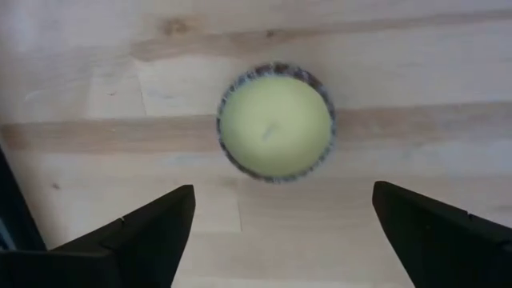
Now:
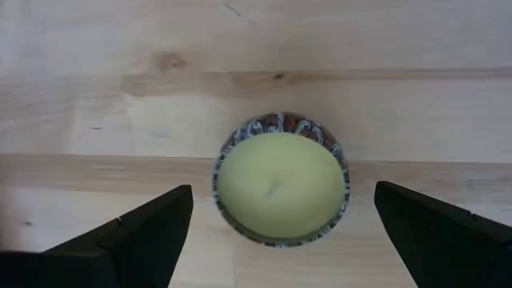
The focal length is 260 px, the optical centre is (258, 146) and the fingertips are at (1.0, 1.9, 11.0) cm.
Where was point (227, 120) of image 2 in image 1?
[226, 77]
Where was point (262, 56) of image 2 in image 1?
[255, 16]
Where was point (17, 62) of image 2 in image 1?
[37, 36]
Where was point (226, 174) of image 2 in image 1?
[227, 119]
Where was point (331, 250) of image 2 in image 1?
[321, 186]
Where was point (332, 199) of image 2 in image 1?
[319, 135]
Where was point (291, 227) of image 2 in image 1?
[286, 164]
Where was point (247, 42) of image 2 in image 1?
[241, 4]
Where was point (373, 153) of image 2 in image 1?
[357, 100]
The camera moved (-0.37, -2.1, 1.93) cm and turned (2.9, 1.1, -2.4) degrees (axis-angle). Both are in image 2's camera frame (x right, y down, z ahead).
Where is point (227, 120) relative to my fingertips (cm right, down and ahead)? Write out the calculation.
In image 1: (226, 77)
Lens distortion: small
With the camera's turn undone = (226, 77) rotated by (-2.9, -1.1, 2.4) degrees = (224, 89)
Disparity in y = 89 - 120 = -31 px
Pixels from centre = 89 - 146 = -57 px
Depth = (focal length · move down - pixels from centre · move ahead) / disparity = (260 · (-2.1) - (-57) · 1.93) / (-31) = (-546 - (-110.01)) / (-31) = -435.99 / (-31) = 14.1 cm
Right of the camera = (x - centre x) · depth / focal length = (227 - 258) · 14.1 / 260 = -1.7 cm
Down from the camera = (y - centre y) · depth / focal length = (120 - 146) · 14.1 / 260 = -1.4 cm
Offset = (right, down, depth) - fingertips = (-1.7, -1.4, 14.1) - (1.0, 1.9, 11.0) = (-2.7, -3.3, 3.1) cm
Would closing now pinch that exact spot? no
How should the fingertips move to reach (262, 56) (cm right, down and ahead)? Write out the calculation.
In image 1: (255, 16)
Lens distortion: small
With the camera's turn undone = (255, 16) rotated by (-2.9, -1.1, 2.4) degrees = (255, 32)
Disparity in y = 32 - 56 = -24 px
Pixels from centre = 32 - 146 = -114 px
Depth = (focal length · move down - pixels from centre · move ahead) / disparity = (260 · (-2.1) - (-114) · 1.93) / (-24) = (-546 - (-220.02)) / (-24) = -325.98 / (-24) = 13.6 cm
Right of the camera = (x - centre x) · depth / focal length = (262 - 258) · 13.6 / 260 = 0.2 cm
Down from the camera = (y - centre y) · depth / focal length = (56 - 146) · 13.6 / 260 = -4.7 cm
Offset = (right, down, depth) - fingertips = (0.2, -4.7, 13.6) - (1.0, 1.9, 11.0) = (-0.8, -6.6, 2.6) cm
Would closing now pinch that exact spot? no
